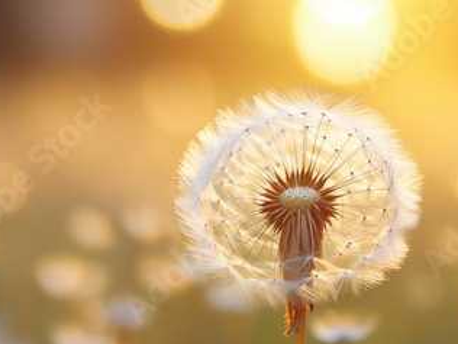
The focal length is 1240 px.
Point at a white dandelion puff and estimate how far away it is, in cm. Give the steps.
Position in the image: (297, 199)
Endpoints: (176, 202), (419, 196)
Span in the image = √((419 − 176)² + (202 − 196)²) = 243 px
Real span ≈ 4.5 cm
Depth = focal length × real span / span in the image = 1240 × 4.5 / 243 = 23.0 cm
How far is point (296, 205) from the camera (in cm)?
22.1
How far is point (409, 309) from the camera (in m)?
0.301
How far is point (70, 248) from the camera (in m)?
0.302
